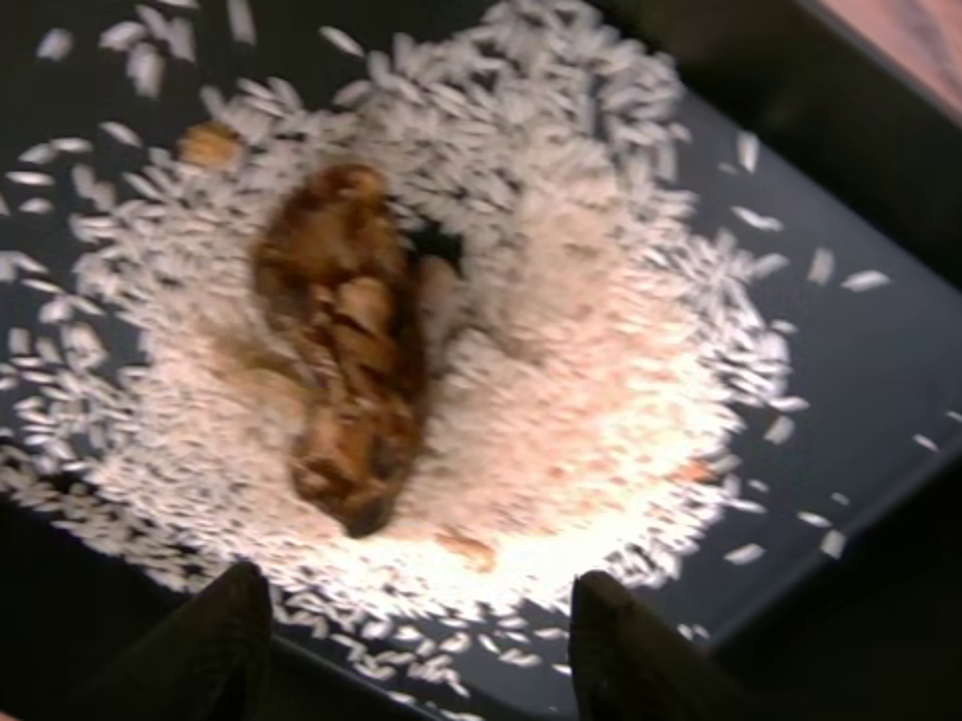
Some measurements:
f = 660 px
Operator: From the tips of the fingers, how far is it to the brown food scrap near (211, 142)? Use millimetres.
Robot: Around 89 millimetres
